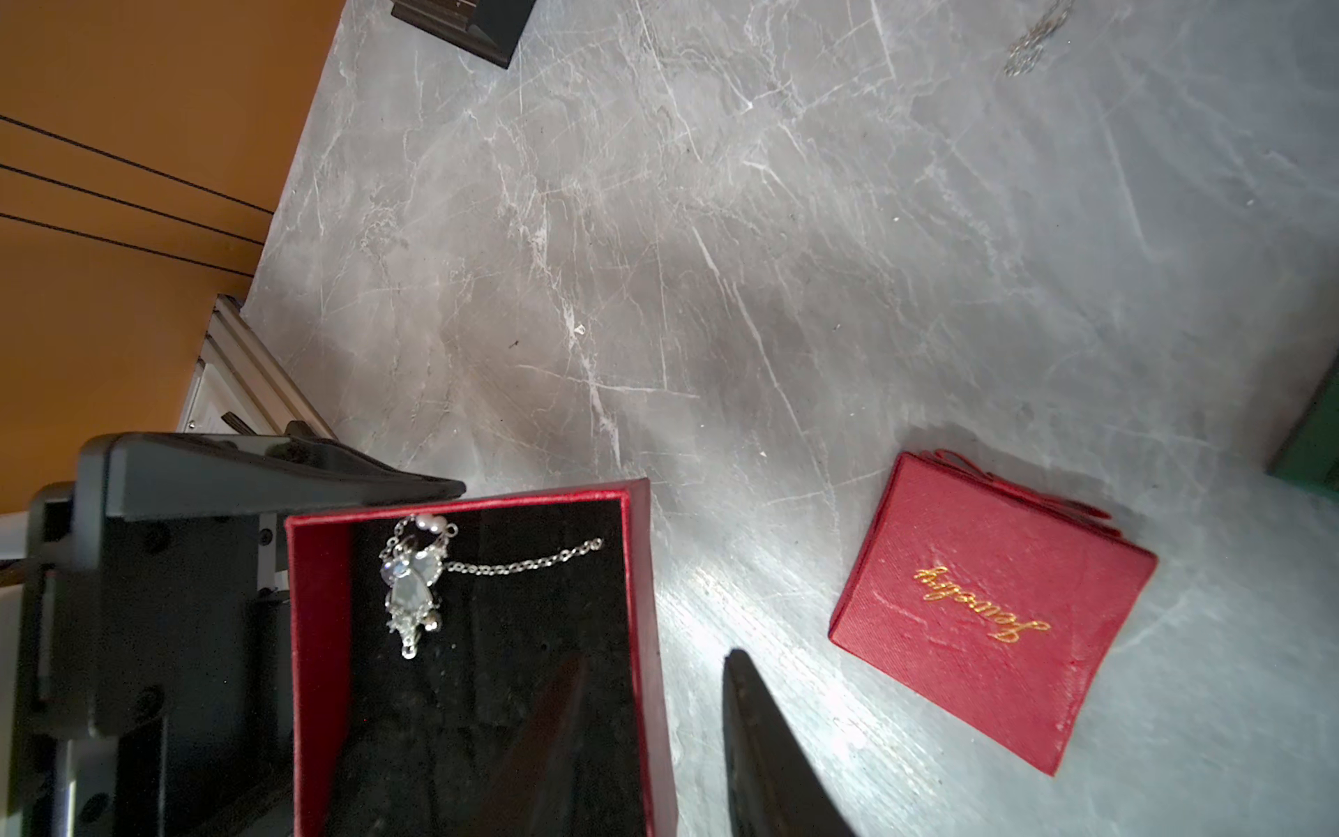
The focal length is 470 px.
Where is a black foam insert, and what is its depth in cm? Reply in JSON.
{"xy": [439, 710], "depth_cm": 10.7}
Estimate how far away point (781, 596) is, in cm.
23.8
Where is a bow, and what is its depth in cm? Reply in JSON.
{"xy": [1081, 513], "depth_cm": 17.9}
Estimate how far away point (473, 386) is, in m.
0.340
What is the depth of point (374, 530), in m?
0.118
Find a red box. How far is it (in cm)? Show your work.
Position in the image: (997, 582)
Opposite edges: (934, 702), (1036, 493)
Apparent size = √((1036 − 934)² + (702 − 493)²) = 233 px
Physical size ≈ 8.8 cm
Depth = focal length × physical size / apparent size = 470 × 8.8 / 233 = 17.8 cm
